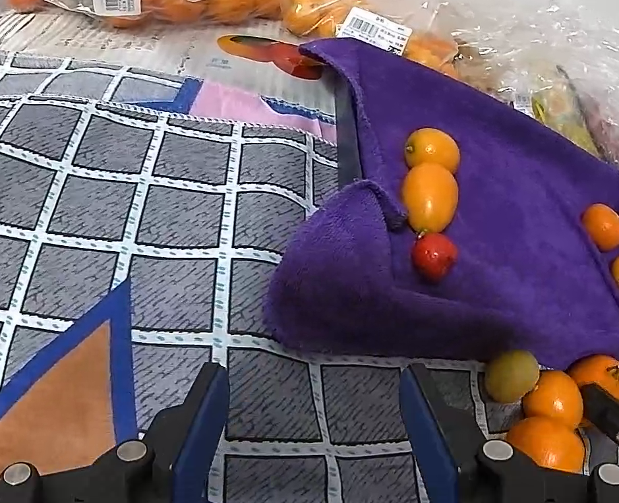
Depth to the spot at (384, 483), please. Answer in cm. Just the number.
13.8

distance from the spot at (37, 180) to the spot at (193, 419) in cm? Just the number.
14.3

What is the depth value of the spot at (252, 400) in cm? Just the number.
13.6

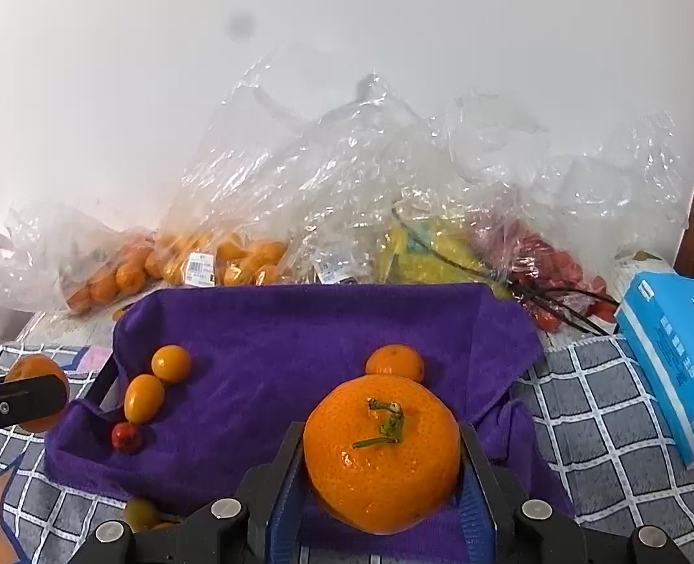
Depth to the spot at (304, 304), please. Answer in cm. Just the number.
35.7

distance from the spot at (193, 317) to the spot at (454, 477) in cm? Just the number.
33.4

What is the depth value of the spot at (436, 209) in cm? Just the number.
35.3

